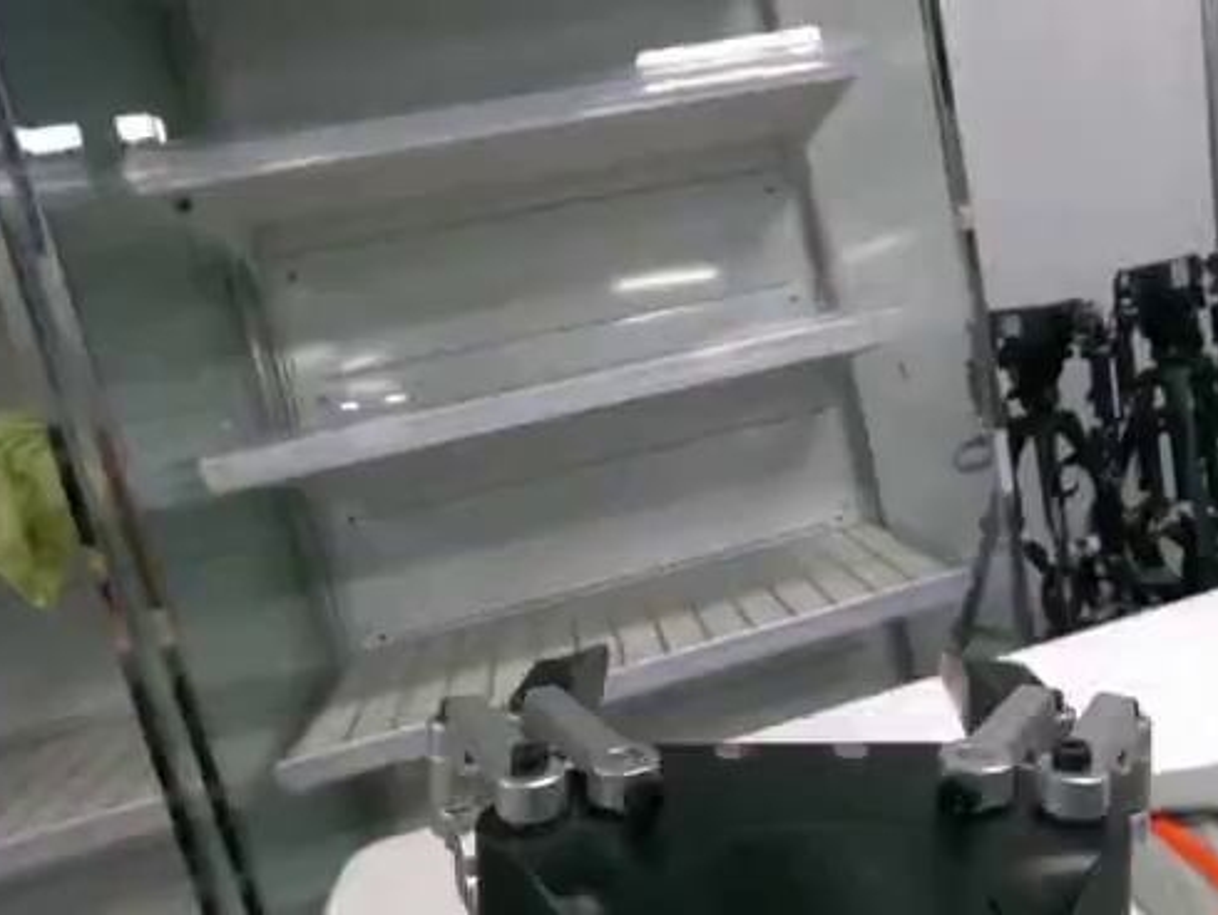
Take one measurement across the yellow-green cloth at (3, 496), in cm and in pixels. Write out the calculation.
Real span ~ 17.2 cm
Opposite edges: (3, 416), (3, 578)
Span in the image = 578 - 416 = 162 px
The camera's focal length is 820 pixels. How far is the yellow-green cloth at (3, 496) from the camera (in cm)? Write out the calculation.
Distance from the camera = focal length * real span / span in the image = 820 * 17.2 / 162 = 87.1 cm
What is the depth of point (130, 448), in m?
0.837
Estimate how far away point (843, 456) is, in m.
1.454
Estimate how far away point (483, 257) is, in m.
1.326
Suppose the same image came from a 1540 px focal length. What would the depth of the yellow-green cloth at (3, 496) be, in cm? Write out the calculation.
Distance from the camera = focal length * real span / span in the image = 1540 * 17.2 / 162 = 163.5 cm
